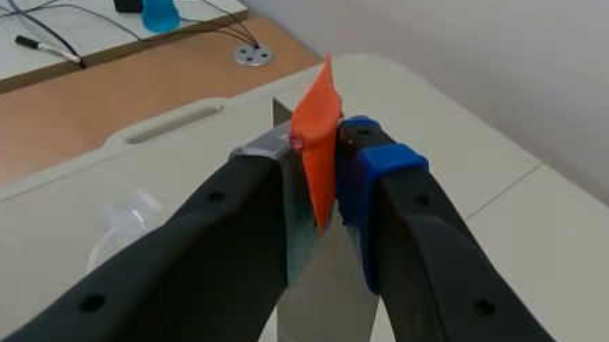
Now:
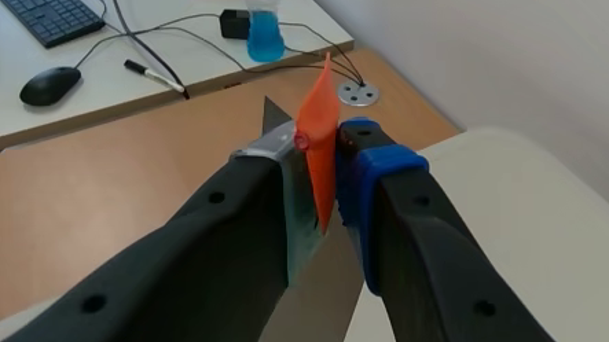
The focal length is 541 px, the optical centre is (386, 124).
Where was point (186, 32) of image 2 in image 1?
[78, 8]
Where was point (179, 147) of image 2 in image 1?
[78, 111]
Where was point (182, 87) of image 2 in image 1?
[78, 57]
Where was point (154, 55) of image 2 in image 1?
[47, 30]
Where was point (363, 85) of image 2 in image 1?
[258, 48]
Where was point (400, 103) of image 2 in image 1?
[293, 61]
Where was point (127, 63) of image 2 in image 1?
[18, 39]
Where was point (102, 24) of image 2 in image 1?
out of view
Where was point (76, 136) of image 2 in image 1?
out of view
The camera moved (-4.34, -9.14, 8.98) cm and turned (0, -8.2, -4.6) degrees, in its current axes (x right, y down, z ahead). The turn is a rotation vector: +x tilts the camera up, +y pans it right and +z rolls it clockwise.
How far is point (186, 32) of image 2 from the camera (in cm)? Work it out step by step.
Same point in image 1: (78, 8)
Lens distortion: small
Without the rotation = (78, 8) rotated by (0, 8.2, 4.6) degrees = (183, -4)
Disparity in y = -4 − 32 = -36 px
Pixels from centre = -4 − 124 = -128 px
Depth = (focal length × move down − pixels from centre × move ahead) ÷ disparity = (541 × (-9.14) − (-128) × 8.98) ÷ (-36) = (-4944.74 − (-1149.44)) ÷ (-36) = -3795.3 ÷ (-36) = 105.4 cm
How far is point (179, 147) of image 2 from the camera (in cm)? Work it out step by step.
Same point in image 1: (78, 111)
Lens distortion: small
Without the rotation = (78, 111) rotated by (0, 8.2, 4.6) degrees = (175, 92)
Disparity in y = 92 − 147 = -55 px
Pixels from centre = 92 − 124 = -32 px
Depth = (focal length × move down − pixels from centre × move ahead) ÷ disparity = (541 × (-9.14) − (-32) × 8.98) ÷ (-55) = (-4944.74 − (-287.36)) ÷ (-55) = -4657.38 ÷ (-55) = 84.7 cm
